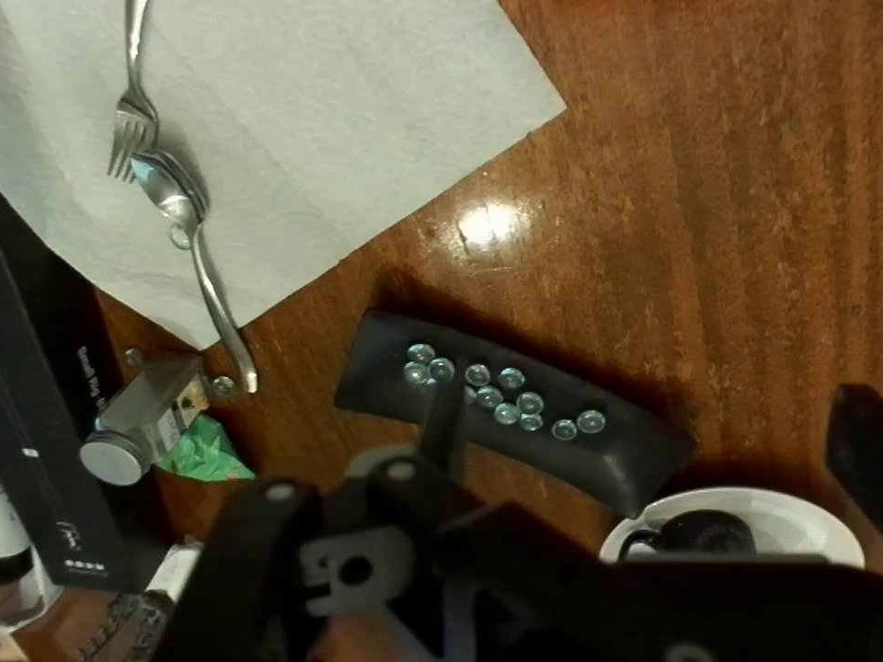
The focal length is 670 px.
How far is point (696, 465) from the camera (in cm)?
55.0
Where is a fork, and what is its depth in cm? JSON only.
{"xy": [134, 104], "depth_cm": 41.7}
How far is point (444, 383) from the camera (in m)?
0.509
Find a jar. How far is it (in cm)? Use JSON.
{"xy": [158, 400], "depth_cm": 48.9}
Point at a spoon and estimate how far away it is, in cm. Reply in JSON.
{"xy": [164, 189], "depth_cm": 43.7}
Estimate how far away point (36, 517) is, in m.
0.583
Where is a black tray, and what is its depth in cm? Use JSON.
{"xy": [604, 454], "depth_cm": 51.5}
